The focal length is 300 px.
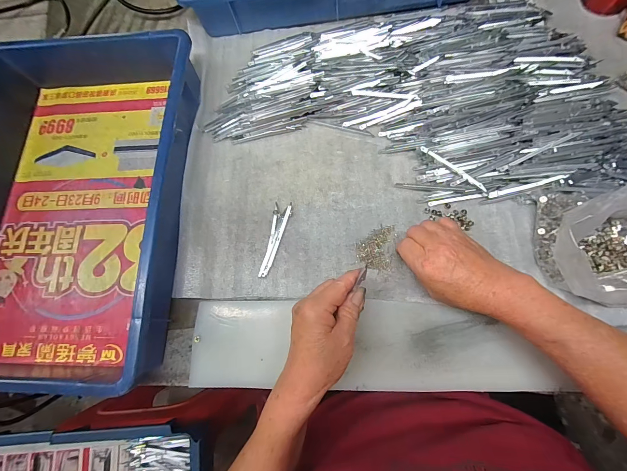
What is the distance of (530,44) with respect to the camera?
0.376m

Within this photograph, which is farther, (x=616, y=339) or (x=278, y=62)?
(x=278, y=62)

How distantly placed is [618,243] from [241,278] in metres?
0.421

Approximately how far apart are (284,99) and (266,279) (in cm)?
23.4

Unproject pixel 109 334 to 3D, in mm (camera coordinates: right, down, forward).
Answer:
(-242, 118, 358)

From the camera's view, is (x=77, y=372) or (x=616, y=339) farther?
(x=77, y=372)

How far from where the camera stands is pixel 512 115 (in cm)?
34.9

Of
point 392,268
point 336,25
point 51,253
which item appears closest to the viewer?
point 392,268

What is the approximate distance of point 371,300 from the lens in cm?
33.9

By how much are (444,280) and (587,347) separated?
11.5cm

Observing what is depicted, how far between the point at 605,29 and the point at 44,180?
0.787 meters

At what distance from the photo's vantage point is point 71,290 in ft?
1.227

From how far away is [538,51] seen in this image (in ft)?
1.219

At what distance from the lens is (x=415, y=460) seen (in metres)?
0.234

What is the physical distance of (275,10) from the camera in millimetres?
438

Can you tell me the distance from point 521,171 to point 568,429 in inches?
12.94

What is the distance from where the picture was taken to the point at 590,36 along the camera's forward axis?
15.80 inches

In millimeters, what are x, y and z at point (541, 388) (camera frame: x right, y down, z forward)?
(225, 151, 297)

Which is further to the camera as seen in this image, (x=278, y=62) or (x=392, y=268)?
(x=278, y=62)

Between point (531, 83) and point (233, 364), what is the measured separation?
479 mm

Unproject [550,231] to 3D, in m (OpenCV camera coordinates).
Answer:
(0.260, -0.005, 0.331)

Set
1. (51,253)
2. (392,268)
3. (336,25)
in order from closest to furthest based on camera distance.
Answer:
(392,268)
(51,253)
(336,25)

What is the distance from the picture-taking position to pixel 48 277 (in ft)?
1.252
